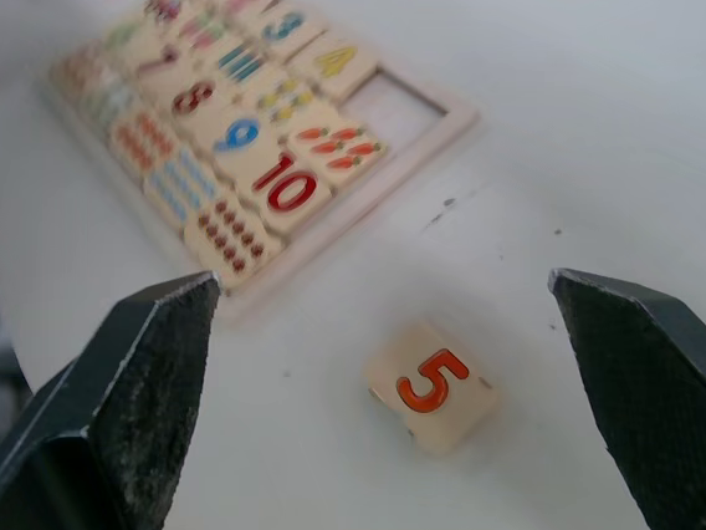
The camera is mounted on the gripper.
How far does the tile located at <431, 386> lie from the point of view of this shot? Answer: Relative to the camera, the tile located at <431, 386> sits at a depth of 6.0 in.
Work out how far pixel <279, 0> is from the camera's viewpoint. Answer: Looking through the camera, pixel <279, 0> is about 9.6 in away.
Give me the range from the camera to pixel <78, 381>. Answer: From where the picture was taken, pixel <78, 381> is about 2.3 in away.
